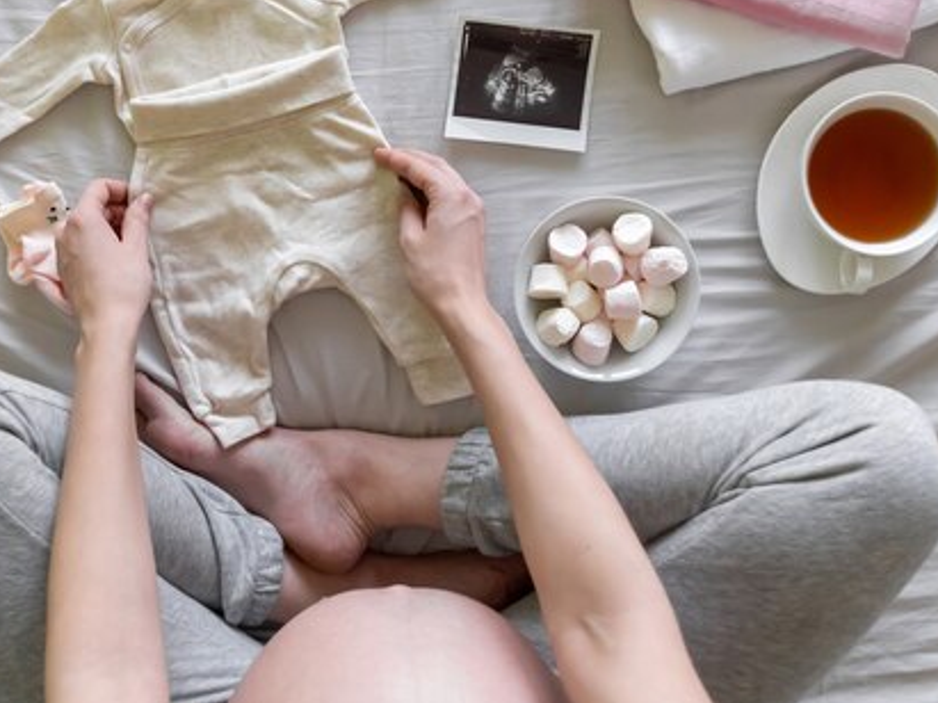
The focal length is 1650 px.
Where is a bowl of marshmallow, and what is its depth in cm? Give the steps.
Pixel: (605, 288)
Opposite edges: (532, 345), (681, 231)
Apparent size = sqrt((681 - 532)^2 + (345 - 231)^2) = 188 px
Real size ≈ 11.9 cm
Depth = focal length * real size / apparent size = 1650 * 11.9 / 188 = 104.4 cm
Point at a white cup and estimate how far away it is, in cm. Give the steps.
Pixel: (932, 222)
Opposite edges: (850, 291), (923, 101)
Apparent size = sqrt((923 - 850)^2 + (291 - 101)^2) = 204 px
Real size ≈ 12.8 cm
Depth = focal length * real size / apparent size = 1650 * 12.8 / 204 = 103.5 cm
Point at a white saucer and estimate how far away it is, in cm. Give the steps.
Pixel: (786, 188)
Opposite edges: (777, 270), (909, 65)
Apparent size = sqrt((909 - 777)^2 + (270 - 65)^2) = 244 px
Real size ≈ 15.8 cm
Depth = focal length * real size / apparent size = 1650 * 15.8 / 244 = 106.8 cm
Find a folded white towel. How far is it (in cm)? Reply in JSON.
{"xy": [772, 49], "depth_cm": 107.2}
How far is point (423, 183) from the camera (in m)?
1.06
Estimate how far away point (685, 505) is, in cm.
99.3
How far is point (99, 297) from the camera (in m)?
1.04
